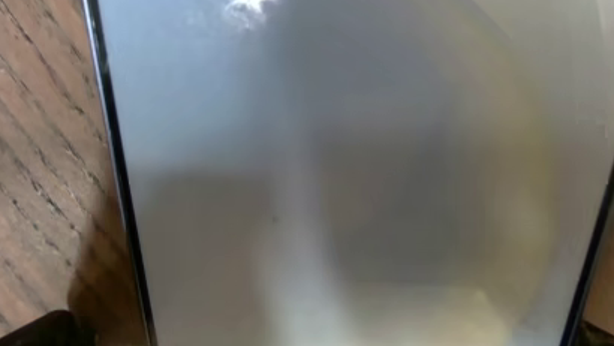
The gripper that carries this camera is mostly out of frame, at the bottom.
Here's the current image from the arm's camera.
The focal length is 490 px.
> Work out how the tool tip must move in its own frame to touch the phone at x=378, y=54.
The fingertips need to go 0.9 cm to the right, 5.5 cm up and 0.2 cm forward.
